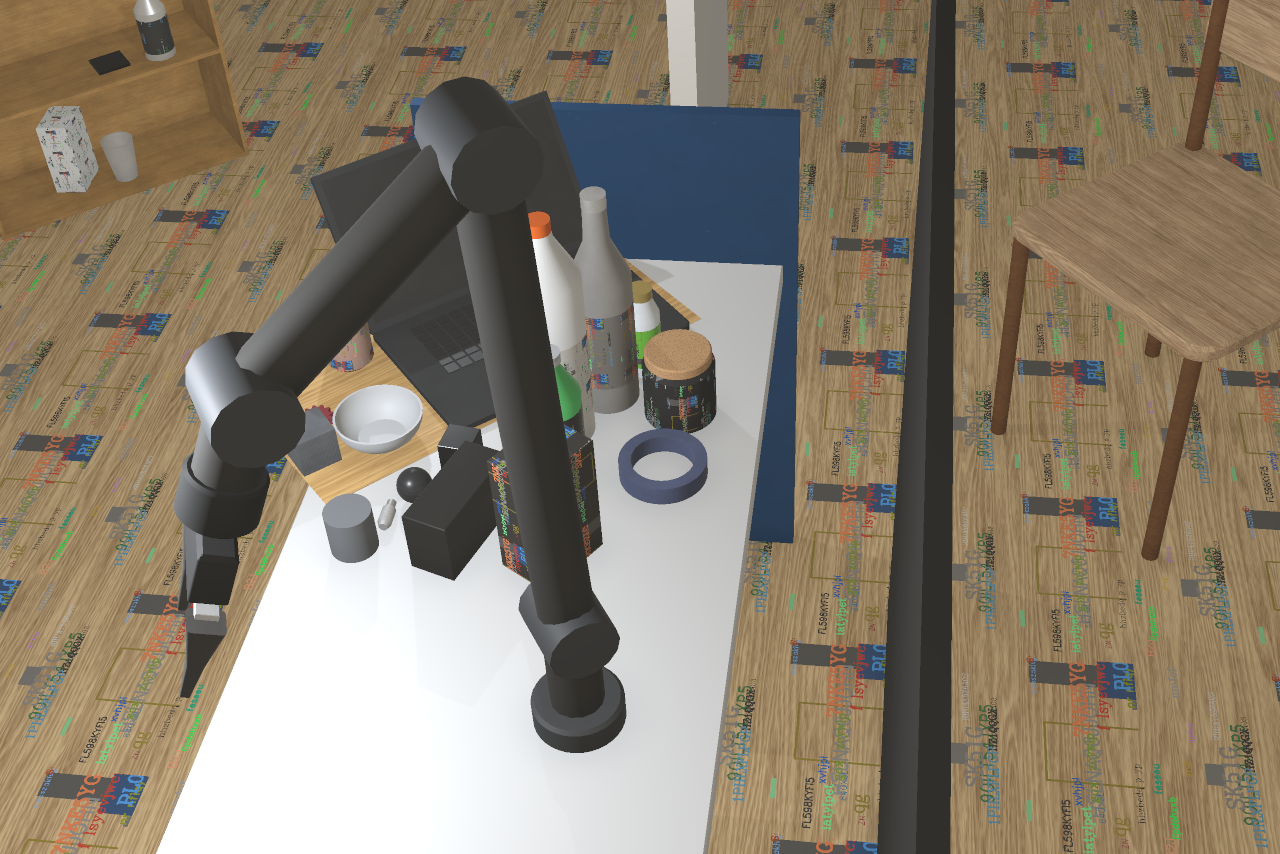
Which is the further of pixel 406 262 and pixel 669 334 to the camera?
pixel 669 334

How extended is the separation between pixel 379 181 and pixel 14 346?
1515 mm

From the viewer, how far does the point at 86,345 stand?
335.5 cm

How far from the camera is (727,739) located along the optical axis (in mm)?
2544

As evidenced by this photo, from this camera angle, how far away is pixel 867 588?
9.053ft

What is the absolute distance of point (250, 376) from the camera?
1247 millimetres

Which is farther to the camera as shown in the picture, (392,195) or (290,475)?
(290,475)

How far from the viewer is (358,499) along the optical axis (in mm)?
1891

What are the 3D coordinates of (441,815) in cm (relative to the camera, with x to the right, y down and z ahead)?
(-19.5, 38.2, 163.4)

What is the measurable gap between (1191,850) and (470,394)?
3.984 ft

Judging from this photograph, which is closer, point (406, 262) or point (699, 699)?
point (406, 262)

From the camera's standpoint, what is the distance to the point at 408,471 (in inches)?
76.48

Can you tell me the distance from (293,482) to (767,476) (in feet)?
2.901

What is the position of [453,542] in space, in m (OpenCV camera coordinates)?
(-0.206, 0.128, 1.838)

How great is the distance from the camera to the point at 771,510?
279.9 centimetres

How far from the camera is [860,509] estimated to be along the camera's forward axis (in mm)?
2897

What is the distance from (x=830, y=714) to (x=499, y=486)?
97.9cm

